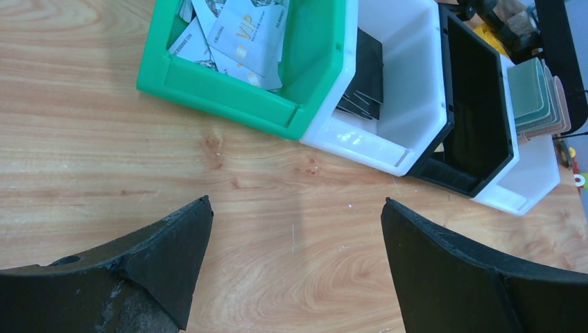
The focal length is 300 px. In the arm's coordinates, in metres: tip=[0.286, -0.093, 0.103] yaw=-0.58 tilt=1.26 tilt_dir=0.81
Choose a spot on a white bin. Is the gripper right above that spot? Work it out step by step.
White bin: pixel (386, 142)
Spot straight below the gripper: (234, 225)
Offset right in the picture: about 0.119 m
Offset up in the picture: about 0.078 m
Picture right, in the arm's axes = (cos(yaw), sin(yaw)) = (cos(-0.58), sin(-0.58)) = (0.836, -0.548)
Picture up, in the arm's axes = (-sin(yaw), cos(yaw)) = (0.548, 0.836)
Move = offset right * picture right + offset up * picture up = 0.119 * (0.836, -0.548) + 0.078 * (0.548, 0.836) = (0.142, 0.000) m
Goal = tip + move = (0.286, -0.093) + (0.142, 0.000) = (0.428, -0.093) m
Distance to move = sqrt(0.142^2 + 0.000^2) = 0.142 m
Lined up (within 0.02 m)? 0.142 >= 0.02, so no
